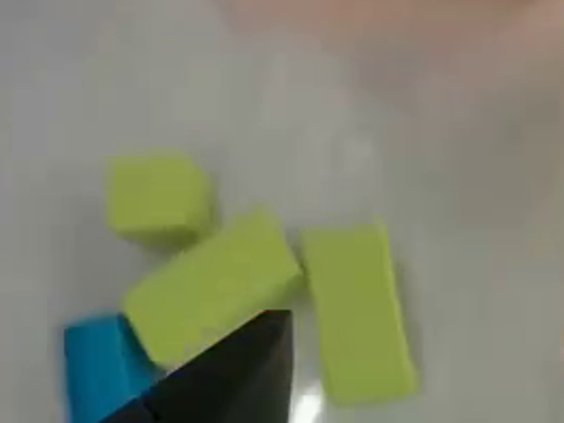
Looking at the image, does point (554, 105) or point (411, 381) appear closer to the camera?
point (411, 381)

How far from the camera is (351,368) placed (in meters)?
0.239

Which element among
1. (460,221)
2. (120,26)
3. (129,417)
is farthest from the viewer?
(120,26)

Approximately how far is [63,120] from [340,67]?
117mm

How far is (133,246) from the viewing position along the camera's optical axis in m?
0.285

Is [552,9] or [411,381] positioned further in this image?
[552,9]

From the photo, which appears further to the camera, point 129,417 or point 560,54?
point 560,54

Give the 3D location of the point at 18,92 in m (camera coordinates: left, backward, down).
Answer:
(0.109, -0.313, -0.050)

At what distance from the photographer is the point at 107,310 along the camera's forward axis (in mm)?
280

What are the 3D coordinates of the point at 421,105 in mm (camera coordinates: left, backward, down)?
(-57, -276, -43)

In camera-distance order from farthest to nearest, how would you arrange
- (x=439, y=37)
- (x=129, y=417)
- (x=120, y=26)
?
1. (x=120, y=26)
2. (x=439, y=37)
3. (x=129, y=417)

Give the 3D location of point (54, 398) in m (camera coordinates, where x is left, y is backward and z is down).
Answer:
(0.084, -0.275, 0.071)

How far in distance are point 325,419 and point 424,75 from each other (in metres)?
0.140

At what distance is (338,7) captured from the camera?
0.295 metres

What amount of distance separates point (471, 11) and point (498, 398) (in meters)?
0.156

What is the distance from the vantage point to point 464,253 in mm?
258

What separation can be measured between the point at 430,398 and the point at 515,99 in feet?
0.400

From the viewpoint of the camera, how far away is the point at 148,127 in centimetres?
29.7

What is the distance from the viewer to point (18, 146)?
306mm

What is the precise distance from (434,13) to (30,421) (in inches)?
8.87

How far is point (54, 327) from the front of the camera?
11.12 inches

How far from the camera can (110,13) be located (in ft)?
1.034

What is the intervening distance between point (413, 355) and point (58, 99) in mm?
181
